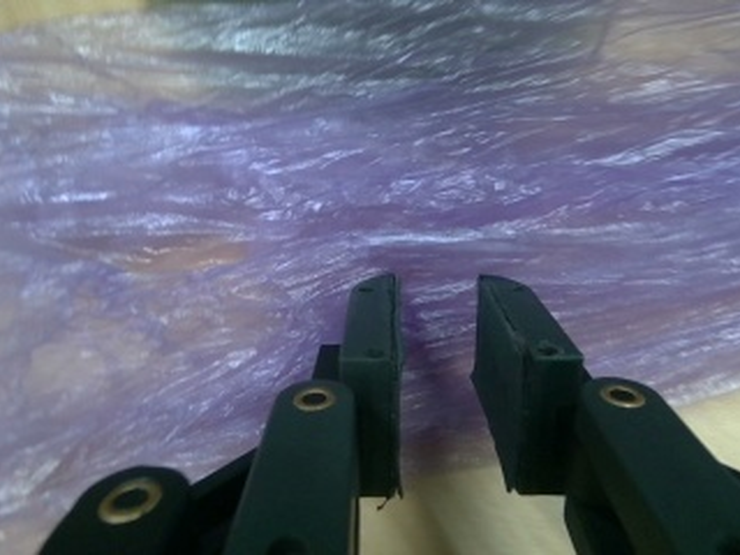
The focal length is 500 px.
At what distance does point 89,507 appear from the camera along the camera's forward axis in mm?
56

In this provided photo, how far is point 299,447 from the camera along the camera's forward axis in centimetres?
6.0

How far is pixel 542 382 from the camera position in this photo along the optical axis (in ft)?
0.228

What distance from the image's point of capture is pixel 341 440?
6.1 cm

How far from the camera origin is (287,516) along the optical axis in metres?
0.050

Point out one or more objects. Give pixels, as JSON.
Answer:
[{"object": "crinkled bag", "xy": [366, 174]}]

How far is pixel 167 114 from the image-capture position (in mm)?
160

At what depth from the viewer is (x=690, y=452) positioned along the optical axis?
5.6 centimetres

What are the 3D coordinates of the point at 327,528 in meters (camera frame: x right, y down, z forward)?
(-0.004, 0.024, 0.049)

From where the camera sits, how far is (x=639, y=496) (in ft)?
0.166

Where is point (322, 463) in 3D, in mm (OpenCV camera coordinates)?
(-5, 21, 57)
